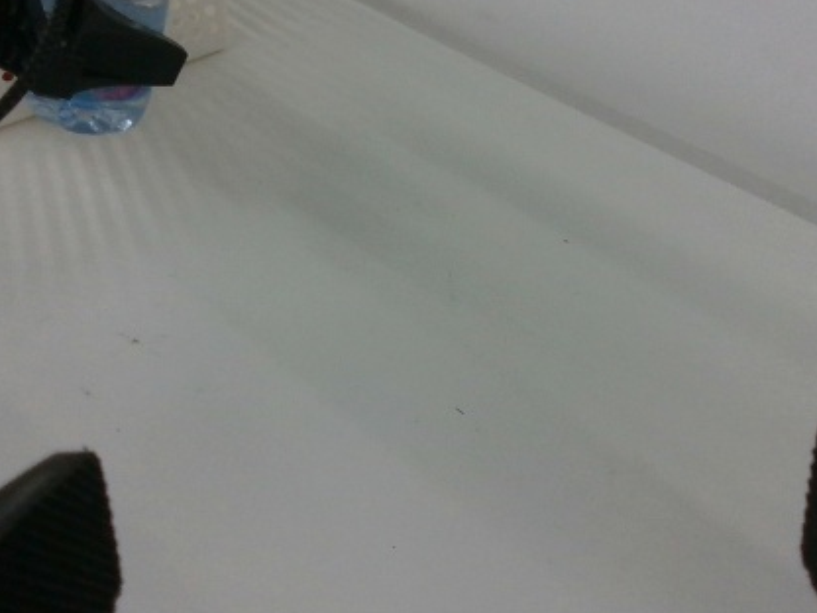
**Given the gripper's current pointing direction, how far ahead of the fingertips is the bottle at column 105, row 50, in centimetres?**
~31.3 cm.

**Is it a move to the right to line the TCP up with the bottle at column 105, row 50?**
No.

